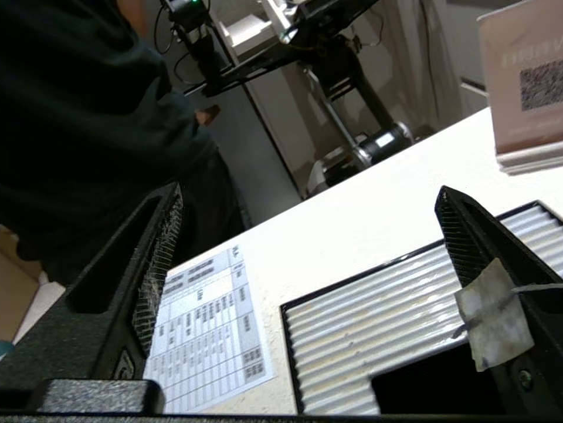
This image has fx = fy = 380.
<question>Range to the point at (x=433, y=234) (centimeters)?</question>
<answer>38.2 centimetres</answer>
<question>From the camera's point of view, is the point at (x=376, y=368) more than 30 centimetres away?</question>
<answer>no</answer>
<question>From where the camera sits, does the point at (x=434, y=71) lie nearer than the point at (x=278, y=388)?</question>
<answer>no</answer>
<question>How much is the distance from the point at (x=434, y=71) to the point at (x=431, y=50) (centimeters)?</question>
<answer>8.6 centimetres</answer>
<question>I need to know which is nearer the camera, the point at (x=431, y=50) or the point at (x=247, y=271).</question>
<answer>the point at (x=247, y=271)</answer>
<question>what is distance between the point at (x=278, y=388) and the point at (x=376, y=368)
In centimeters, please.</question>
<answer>19.6 centimetres</answer>
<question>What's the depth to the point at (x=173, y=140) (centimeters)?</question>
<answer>60.3 centimetres</answer>
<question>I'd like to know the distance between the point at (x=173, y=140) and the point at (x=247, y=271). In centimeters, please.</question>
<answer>26.7 centimetres</answer>
